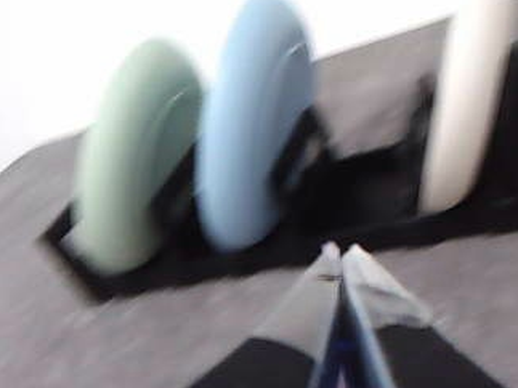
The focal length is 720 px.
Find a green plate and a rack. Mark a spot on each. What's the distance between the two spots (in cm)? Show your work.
Green plate: pixel (135, 151), depth ≈ 52.1 cm
Rack: pixel (347, 206), depth ≈ 56.6 cm
Difference across the image ≈ 15.9 cm
Depth difference = 56.6 - 52.1 = 4.5 cm
Straight-line distance = √(difference across the image² + depth difference²) = √(15.9² + 4.5²) = 16.5 cm
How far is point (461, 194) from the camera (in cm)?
44.6
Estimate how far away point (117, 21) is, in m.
0.92
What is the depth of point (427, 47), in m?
0.77
